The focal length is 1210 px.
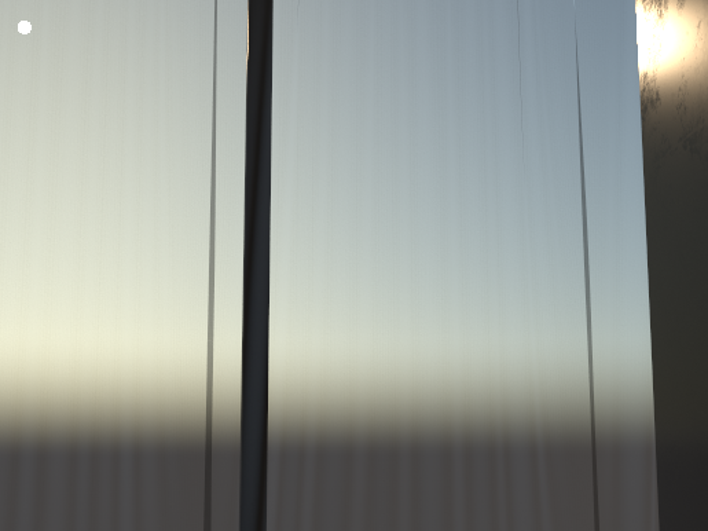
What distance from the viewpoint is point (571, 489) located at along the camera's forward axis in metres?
3.45

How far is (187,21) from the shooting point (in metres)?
3.52

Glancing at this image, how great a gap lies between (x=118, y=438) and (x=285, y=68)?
3.72ft

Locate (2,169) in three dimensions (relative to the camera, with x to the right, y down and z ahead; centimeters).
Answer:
(-97, -26, 335)

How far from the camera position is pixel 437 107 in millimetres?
3523

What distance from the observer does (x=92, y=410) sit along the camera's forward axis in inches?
129

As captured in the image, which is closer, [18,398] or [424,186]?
[18,398]

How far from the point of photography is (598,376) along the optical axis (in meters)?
3.50

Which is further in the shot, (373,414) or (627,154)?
(627,154)

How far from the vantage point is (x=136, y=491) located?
3.24m

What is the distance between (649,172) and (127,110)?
3.08 metres

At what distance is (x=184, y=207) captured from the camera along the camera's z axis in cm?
343

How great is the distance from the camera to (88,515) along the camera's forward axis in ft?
10.6

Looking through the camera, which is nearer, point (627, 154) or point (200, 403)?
point (200, 403)

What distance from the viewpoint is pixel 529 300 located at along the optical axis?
348cm

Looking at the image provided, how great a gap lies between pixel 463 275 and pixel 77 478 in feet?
4.01

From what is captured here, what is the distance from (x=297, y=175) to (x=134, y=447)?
0.90 m

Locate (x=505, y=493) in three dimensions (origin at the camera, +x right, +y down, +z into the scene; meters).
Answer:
(0.43, 0.65, 3.44)

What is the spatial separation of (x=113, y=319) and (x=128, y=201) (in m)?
0.33

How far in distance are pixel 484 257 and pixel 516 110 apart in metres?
0.45

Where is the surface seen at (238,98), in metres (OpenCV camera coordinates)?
(-0.33, -0.48, 3.48)
